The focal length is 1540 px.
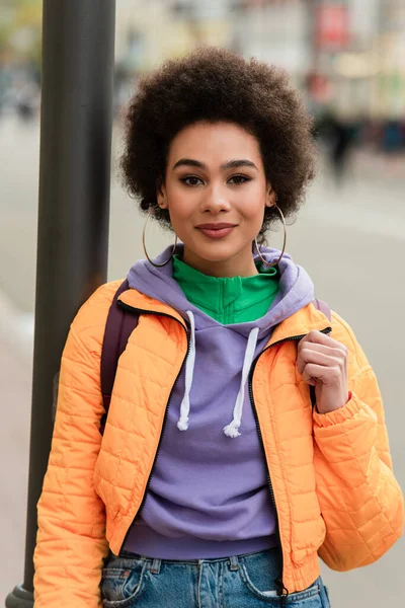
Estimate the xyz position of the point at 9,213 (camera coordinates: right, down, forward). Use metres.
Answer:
(-3.17, -1.49, 25.30)

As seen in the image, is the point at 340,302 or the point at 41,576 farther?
the point at 340,302

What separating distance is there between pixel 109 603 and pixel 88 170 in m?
1.03

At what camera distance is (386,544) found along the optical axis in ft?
10.5

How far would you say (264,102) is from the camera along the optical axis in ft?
10.5

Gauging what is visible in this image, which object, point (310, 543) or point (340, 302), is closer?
point (310, 543)

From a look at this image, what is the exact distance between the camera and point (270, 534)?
3058 millimetres

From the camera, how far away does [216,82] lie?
10.4 ft

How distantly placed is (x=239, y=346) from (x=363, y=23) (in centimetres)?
6367

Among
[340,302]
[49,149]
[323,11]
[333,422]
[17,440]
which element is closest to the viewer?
[333,422]

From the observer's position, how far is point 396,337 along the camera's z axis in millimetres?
12393

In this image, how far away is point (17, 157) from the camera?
46417 mm

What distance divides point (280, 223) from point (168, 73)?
1.93ft

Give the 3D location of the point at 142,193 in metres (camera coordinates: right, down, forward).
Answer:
(-0.14, -0.25, 3.54)

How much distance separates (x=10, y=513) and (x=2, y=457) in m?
1.06

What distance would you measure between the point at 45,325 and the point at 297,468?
34.7 inches

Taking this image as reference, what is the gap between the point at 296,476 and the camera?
305cm

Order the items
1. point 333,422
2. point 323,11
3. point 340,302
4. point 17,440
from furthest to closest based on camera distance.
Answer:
point 323,11
point 340,302
point 17,440
point 333,422

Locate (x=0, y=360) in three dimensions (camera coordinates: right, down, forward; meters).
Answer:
(-1.44, 0.40, 10.95)

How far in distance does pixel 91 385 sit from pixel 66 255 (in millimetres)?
546

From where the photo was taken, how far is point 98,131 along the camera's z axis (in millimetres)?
3621

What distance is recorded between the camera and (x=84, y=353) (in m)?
3.18

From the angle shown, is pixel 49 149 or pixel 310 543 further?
pixel 49 149
